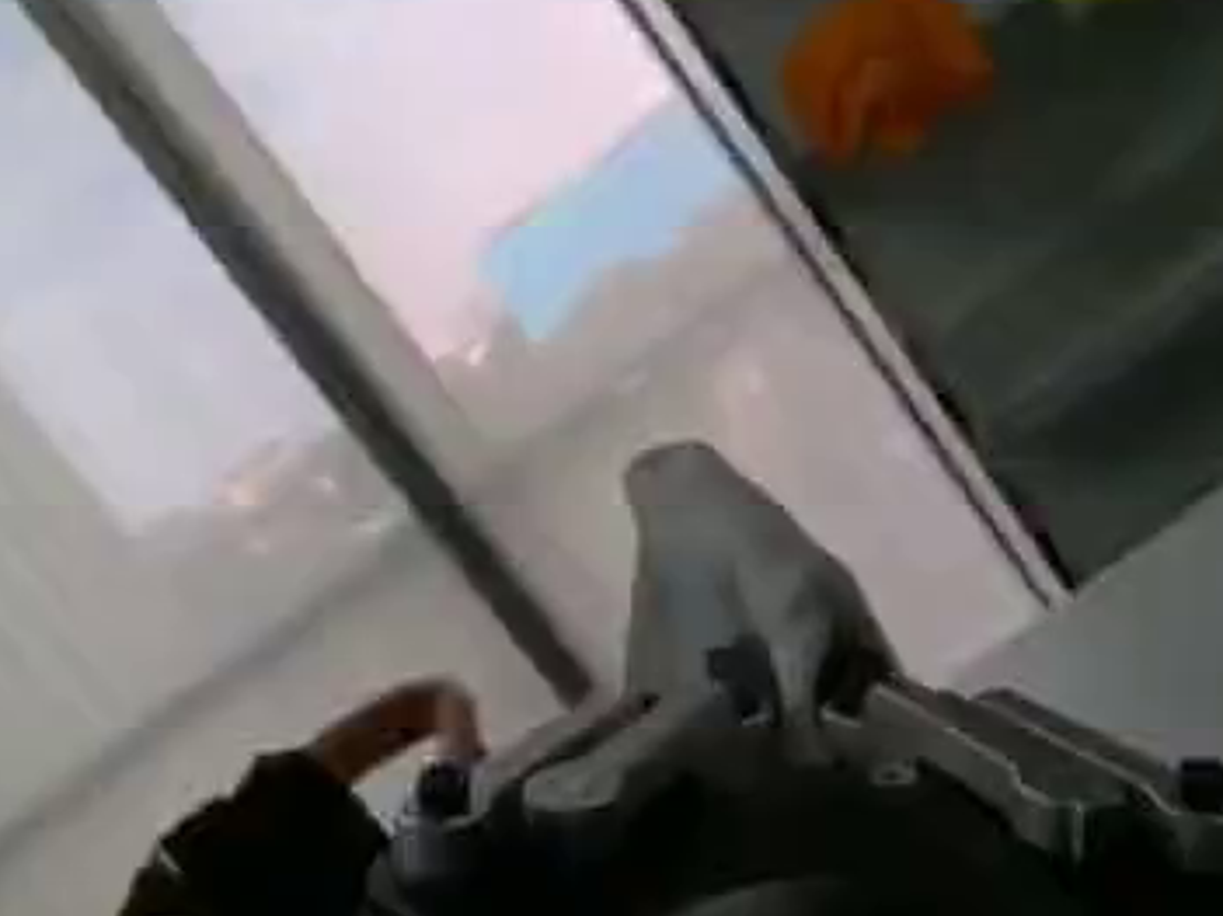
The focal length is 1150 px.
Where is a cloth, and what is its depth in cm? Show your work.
Location: (890, 60)
Edges: (833, 5), (930, 129)
Apparent span = √((930 - 833)² + (129 - 5)²) = 157 px
Physical span ≈ 15.2 cm
Depth = focal length · physical span / apparent span = 1150 · 15.2 / 157 = 111.3 cm
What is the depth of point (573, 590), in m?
1.834
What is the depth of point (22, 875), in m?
1.911
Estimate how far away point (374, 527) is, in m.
1.827
